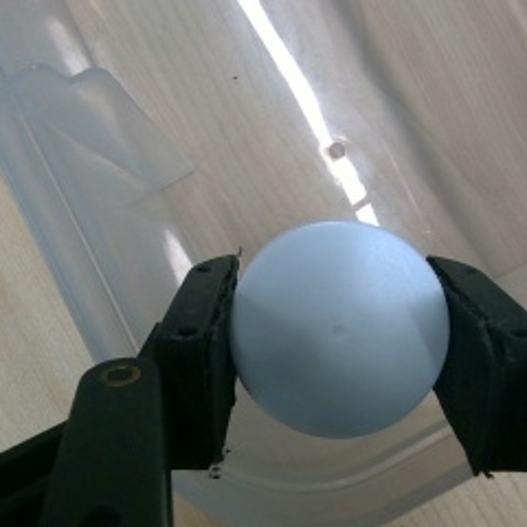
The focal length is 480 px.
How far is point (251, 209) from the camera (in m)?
0.185
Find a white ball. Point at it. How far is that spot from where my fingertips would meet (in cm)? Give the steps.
Where the fingertips would meet: pixel (326, 291), depth ~ 11.2 cm
White ball: pixel (339, 310), depth ~ 8.4 cm
Ahead = object depth - fingertip depth = 8.4 - 11.2 = -2.8 cm
Right of the fingertips ~ 0.0 cm
Down from the fingertips ~ 0.2 cm
Distance = sqrt(ahead**2 + right**2 + down**2) = sqrt((-2.8)**2 + 0.0**2 + 0.2**2) = 2.8 cm
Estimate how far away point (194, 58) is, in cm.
18.6
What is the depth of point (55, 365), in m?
0.185
